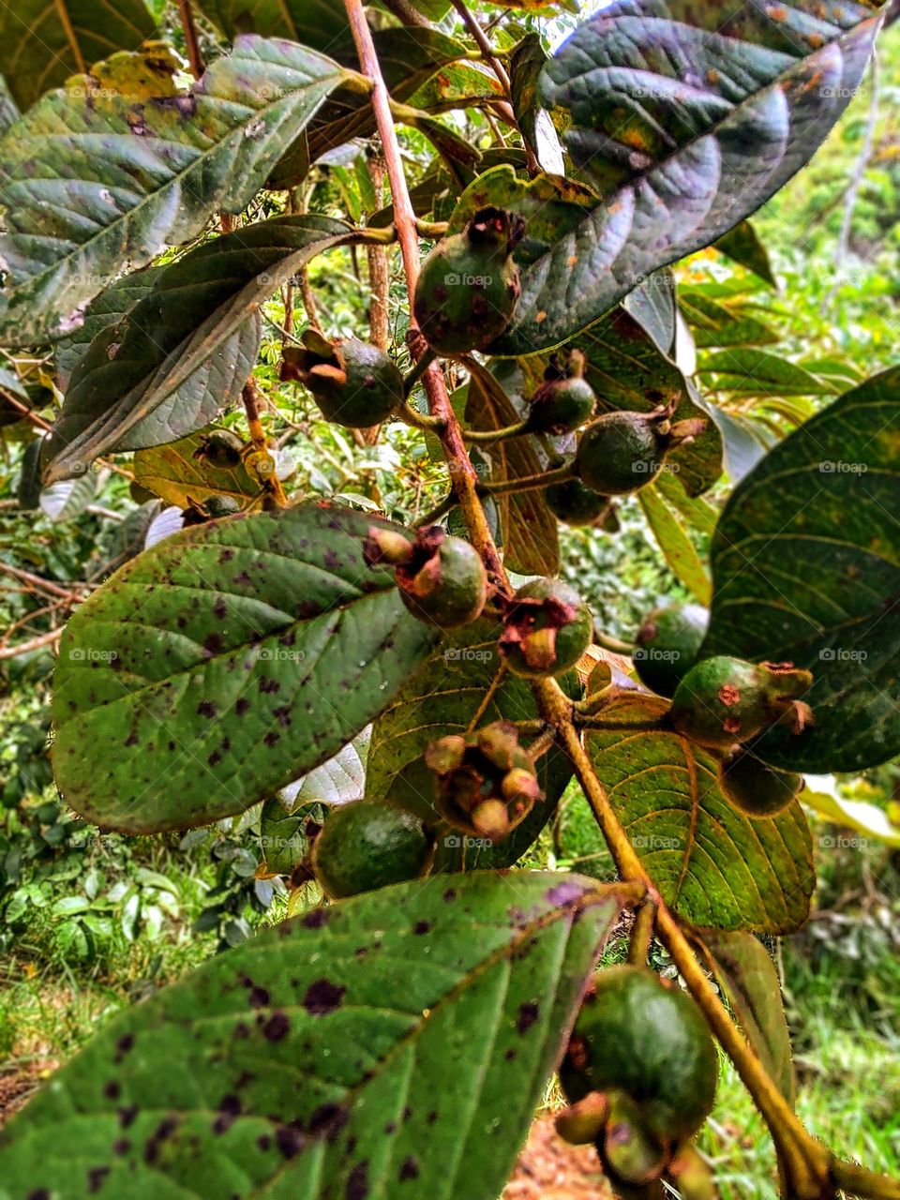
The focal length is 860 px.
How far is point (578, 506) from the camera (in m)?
0.28
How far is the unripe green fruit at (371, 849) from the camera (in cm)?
18.0
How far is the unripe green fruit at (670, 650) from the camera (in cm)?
22.4
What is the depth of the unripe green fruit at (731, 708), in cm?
16.8
